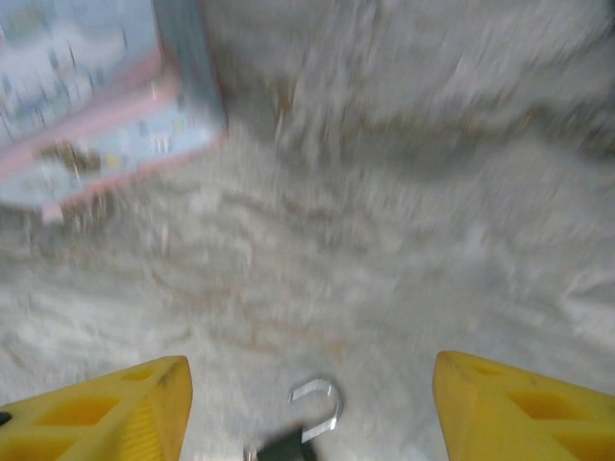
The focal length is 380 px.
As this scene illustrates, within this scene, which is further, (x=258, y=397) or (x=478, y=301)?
(x=258, y=397)

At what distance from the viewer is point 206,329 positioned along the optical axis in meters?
0.239

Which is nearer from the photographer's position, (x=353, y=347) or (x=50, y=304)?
(x=353, y=347)

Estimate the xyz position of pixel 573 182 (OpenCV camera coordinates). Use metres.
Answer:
(0.139, -0.025, 0.196)

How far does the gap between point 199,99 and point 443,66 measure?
5.78 inches

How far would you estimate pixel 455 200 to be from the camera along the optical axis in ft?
0.689

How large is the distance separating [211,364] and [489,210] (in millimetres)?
188

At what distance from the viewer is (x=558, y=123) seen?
20.2 cm

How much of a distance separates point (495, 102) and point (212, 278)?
200 millimetres

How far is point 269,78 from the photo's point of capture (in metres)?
0.254

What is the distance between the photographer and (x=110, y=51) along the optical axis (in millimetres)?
196

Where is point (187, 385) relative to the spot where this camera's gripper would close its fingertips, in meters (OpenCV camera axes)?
(-0.031, 0.003, 0.000)

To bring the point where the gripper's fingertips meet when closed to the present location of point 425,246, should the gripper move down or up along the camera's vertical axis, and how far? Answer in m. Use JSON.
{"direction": "up", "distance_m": 0.027}

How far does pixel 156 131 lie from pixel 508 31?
0.705 feet

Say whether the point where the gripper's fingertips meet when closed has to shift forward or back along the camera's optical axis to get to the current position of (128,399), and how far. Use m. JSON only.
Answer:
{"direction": "back", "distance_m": 0.024}

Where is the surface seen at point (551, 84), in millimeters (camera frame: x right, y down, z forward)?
(134, -81, 205)

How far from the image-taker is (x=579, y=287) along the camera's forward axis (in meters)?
0.188

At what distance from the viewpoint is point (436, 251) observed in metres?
0.209

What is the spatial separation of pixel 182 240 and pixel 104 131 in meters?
0.082

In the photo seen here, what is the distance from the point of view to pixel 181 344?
0.242 meters

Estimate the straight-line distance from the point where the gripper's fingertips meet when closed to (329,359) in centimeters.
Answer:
12.9

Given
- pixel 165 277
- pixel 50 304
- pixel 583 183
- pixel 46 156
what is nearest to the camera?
pixel 583 183

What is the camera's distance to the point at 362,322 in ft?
0.702

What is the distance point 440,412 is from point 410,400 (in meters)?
0.125

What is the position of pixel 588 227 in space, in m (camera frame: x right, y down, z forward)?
(0.144, -0.002, 0.191)

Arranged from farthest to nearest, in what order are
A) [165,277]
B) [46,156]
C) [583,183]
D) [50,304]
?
1. [50,304]
2. [165,277]
3. [46,156]
4. [583,183]
